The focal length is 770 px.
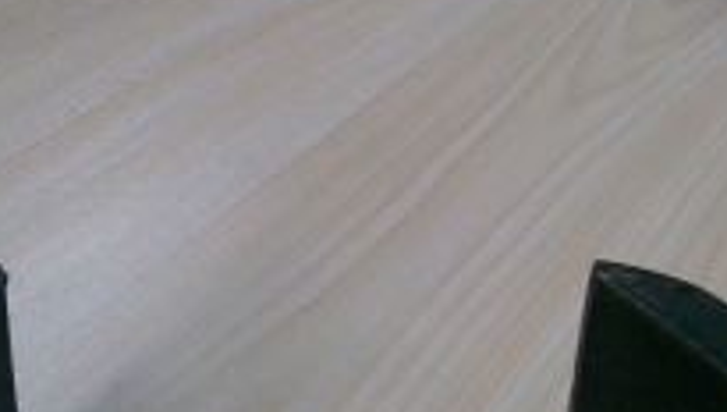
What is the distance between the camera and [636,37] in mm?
272

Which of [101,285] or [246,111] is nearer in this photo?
[101,285]

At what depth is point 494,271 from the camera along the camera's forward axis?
190 millimetres

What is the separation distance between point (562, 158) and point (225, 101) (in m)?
0.095

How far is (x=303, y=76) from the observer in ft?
0.655

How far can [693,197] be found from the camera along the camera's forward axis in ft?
0.776

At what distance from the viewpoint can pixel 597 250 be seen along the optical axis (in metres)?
0.209

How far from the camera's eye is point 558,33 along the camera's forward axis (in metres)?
0.255

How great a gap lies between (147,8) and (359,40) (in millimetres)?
59

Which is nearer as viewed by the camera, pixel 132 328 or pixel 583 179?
pixel 132 328

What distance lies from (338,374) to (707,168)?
0.471 feet

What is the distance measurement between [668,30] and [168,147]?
18.6 cm

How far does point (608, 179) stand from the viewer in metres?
0.226

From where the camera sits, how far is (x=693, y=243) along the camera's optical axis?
8.88 inches

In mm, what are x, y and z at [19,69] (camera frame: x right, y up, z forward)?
(-77, 31, 165)

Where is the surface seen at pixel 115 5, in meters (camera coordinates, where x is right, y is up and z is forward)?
(-0.062, 0.050, 0.187)

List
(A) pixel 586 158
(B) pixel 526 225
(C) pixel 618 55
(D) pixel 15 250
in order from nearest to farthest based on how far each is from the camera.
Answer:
1. (D) pixel 15 250
2. (B) pixel 526 225
3. (A) pixel 586 158
4. (C) pixel 618 55

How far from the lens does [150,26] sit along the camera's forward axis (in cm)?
18.8

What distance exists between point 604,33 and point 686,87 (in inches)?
1.19

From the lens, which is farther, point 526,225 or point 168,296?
point 526,225

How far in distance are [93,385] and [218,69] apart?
0.088 metres

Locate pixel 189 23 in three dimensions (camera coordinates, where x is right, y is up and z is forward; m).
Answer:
(-0.044, 0.046, 0.194)

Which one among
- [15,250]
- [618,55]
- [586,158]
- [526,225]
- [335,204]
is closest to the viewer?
[15,250]
